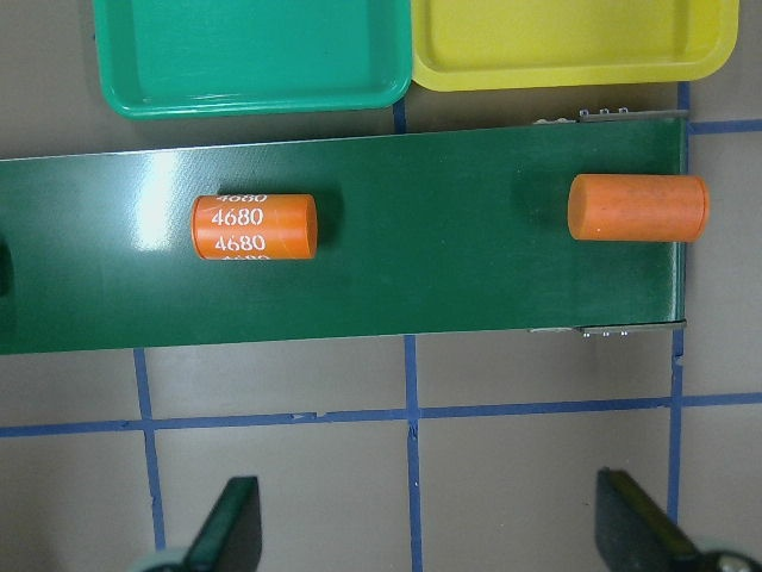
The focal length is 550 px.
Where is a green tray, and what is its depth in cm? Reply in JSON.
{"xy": [445, 237], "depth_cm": 41.4}
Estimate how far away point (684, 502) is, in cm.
51.7
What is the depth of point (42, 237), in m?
0.421
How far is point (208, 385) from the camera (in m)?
0.508
